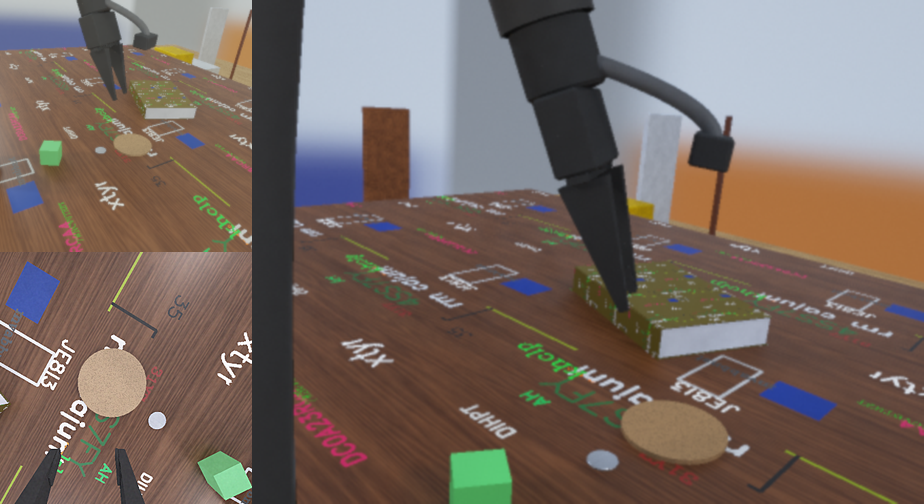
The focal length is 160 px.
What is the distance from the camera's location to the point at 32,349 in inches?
8.09

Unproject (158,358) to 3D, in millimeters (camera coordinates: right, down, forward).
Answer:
(39, -22, 225)

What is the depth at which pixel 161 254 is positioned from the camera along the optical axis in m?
0.23

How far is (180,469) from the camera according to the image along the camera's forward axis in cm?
22.1

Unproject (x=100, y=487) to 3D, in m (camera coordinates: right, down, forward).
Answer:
(-0.035, 0.152, 0.206)

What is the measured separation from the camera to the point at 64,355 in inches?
8.27

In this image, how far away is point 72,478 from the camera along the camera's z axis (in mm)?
202

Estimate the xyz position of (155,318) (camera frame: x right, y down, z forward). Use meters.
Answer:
(0.034, -0.072, 0.227)

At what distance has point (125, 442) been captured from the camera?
21.4 cm

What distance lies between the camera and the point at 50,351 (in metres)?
0.21

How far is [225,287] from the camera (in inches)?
9.46

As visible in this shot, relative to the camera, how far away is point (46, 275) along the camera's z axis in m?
0.21
